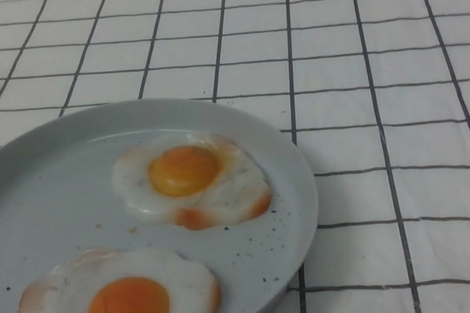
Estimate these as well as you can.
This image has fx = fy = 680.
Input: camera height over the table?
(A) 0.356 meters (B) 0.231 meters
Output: (B)
